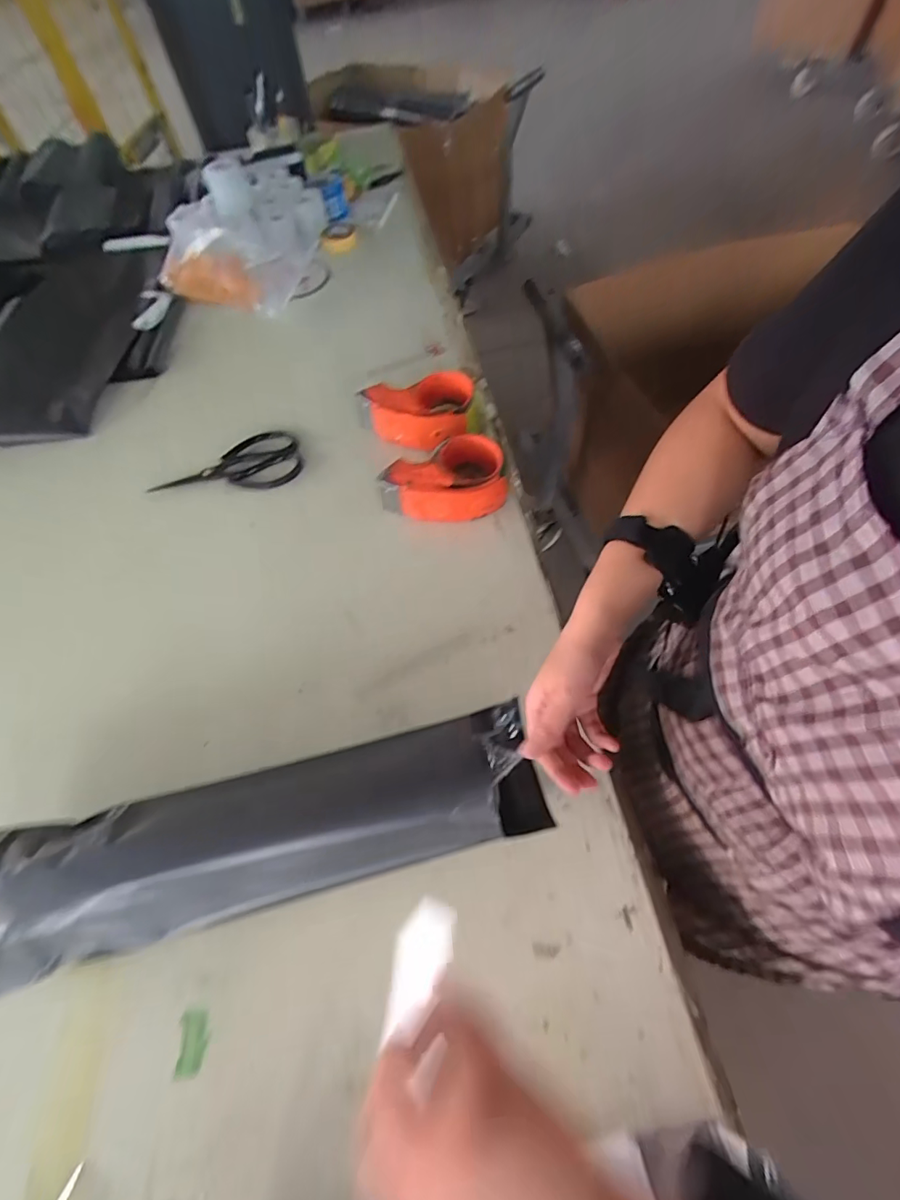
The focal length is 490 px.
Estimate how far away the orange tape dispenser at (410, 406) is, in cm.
69.5
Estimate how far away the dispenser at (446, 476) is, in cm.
63.3
